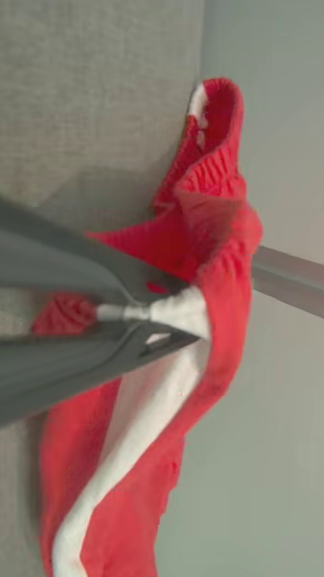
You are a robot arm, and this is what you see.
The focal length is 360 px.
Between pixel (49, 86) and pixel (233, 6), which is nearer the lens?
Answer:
pixel (49, 86)
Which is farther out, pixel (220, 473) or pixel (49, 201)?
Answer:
pixel (220, 473)
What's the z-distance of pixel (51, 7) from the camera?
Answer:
112 mm
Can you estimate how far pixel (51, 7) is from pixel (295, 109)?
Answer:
350 mm
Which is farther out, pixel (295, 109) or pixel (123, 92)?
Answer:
pixel (295, 109)
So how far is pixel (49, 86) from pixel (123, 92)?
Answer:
31 mm
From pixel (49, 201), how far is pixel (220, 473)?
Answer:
605 mm
